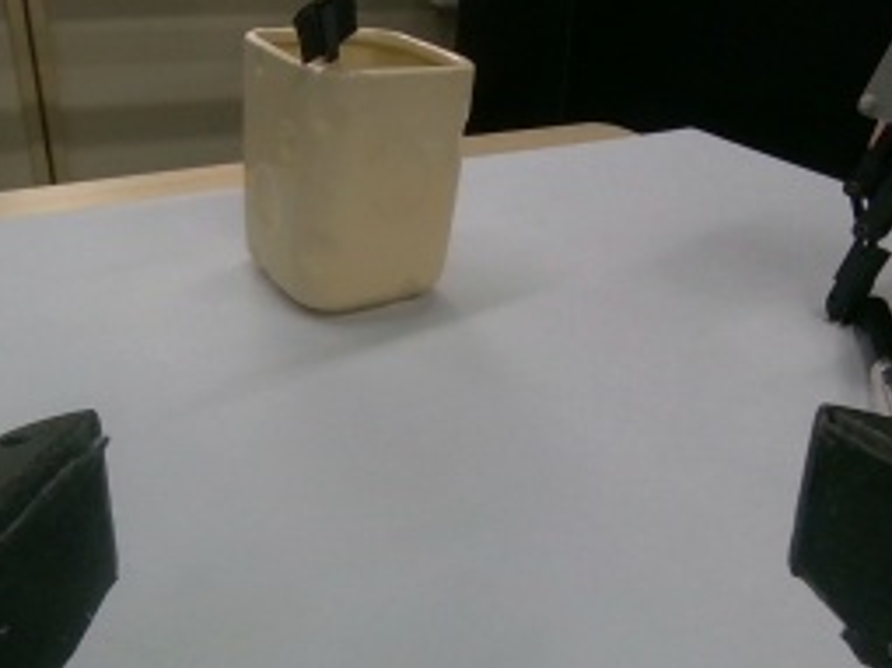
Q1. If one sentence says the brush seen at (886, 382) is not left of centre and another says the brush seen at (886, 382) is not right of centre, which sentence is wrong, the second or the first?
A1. The second

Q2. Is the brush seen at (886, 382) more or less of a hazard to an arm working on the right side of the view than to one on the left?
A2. More

